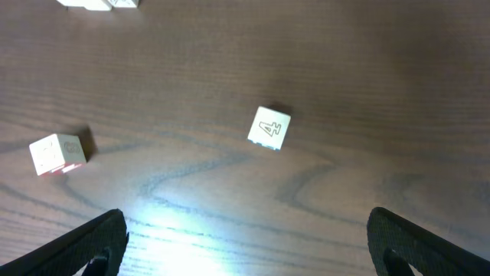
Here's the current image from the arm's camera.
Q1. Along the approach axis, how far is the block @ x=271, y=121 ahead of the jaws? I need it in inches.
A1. 5in

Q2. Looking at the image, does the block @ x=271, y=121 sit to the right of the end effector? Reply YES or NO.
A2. YES

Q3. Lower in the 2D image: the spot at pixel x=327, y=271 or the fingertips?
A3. the spot at pixel x=327, y=271

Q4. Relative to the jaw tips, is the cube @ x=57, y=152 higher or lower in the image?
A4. higher

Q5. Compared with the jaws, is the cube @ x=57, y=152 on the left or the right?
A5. left

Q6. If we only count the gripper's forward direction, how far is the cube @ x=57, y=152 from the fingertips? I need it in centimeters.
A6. 13cm

